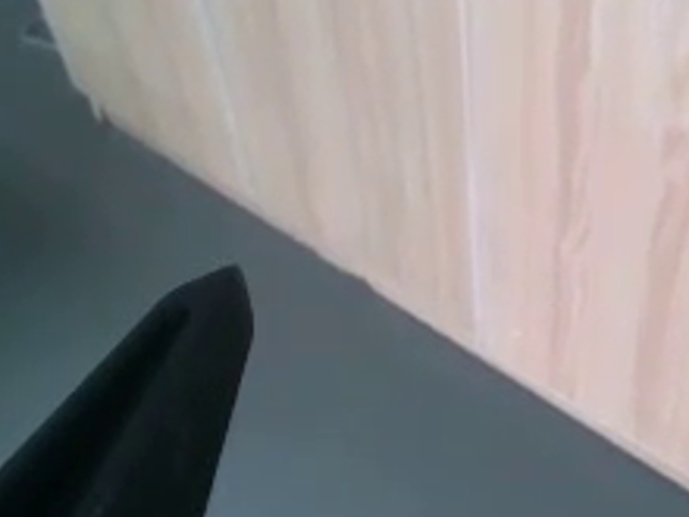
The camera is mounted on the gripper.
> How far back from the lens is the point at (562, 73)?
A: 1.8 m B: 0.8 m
B
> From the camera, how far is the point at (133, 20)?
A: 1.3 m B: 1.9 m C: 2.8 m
A
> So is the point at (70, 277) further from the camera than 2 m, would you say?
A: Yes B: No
B
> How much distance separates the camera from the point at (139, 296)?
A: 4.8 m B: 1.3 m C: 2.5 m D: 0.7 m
B
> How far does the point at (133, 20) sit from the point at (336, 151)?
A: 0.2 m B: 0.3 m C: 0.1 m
B
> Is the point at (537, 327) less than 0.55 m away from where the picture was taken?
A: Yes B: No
B
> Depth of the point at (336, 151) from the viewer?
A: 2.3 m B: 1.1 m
B
